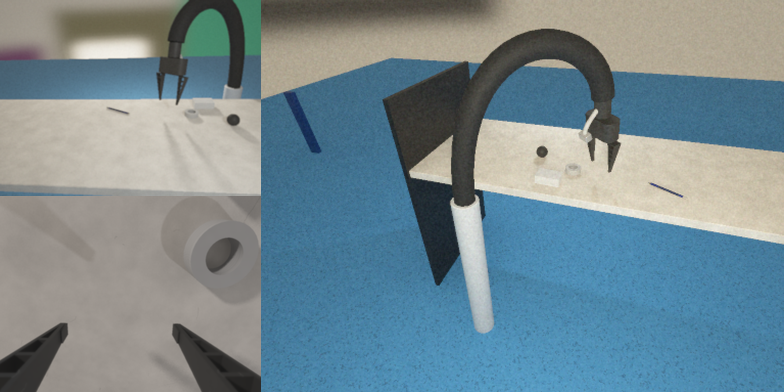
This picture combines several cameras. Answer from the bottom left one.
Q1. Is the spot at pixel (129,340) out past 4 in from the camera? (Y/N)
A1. Y

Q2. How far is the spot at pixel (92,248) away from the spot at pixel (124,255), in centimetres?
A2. Straight line: 3.0 cm.

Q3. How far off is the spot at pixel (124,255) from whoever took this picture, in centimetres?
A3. Looks like 17.5 cm.

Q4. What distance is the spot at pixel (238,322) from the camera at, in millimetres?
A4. About 216 mm.

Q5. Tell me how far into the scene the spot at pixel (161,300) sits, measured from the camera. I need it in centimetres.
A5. 19.7 cm or so.

